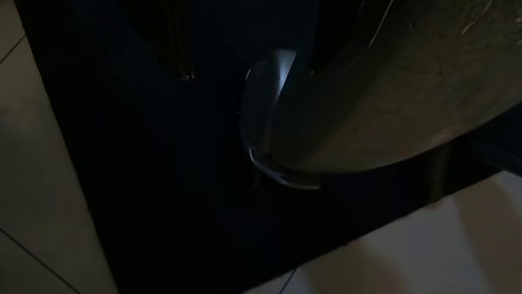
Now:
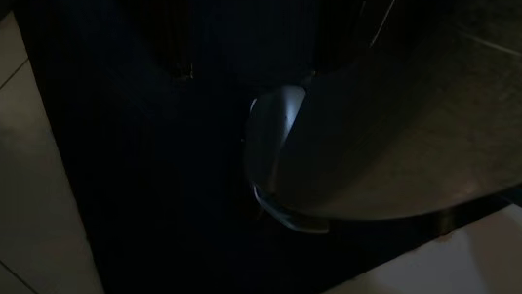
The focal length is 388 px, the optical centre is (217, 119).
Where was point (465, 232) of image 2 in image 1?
[454, 200]
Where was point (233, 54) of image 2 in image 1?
[229, 28]
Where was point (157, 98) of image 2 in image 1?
[154, 72]
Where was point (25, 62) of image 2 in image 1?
[23, 38]
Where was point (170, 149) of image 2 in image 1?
[167, 123]
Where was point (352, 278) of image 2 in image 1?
[345, 244]
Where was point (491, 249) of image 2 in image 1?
[478, 215]
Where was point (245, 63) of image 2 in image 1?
[240, 37]
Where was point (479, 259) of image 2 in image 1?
[466, 224]
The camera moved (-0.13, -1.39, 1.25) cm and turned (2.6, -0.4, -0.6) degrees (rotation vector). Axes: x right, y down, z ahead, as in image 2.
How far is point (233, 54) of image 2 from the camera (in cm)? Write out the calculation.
In image 1: (229, 28)
Lens distortion: small
Corrected for the turn = (229, 28) rotated by (-2.6, 0.4, 0.6) degrees = (232, 47)
Disparity in y = 47 − 54 = -7 px, too small to triangulate
Depth by eye ≈ 64.1 cm
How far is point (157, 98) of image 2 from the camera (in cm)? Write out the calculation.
In image 1: (154, 72)
Lens distortion: small
Corrected for the turn = (154, 72) rotated by (-2.6, 0.4, 0.6) degrees = (157, 89)
Disparity in y = 89 − 98 = -9 px, too small to triangulate
Depth by eye ≈ 63.2 cm
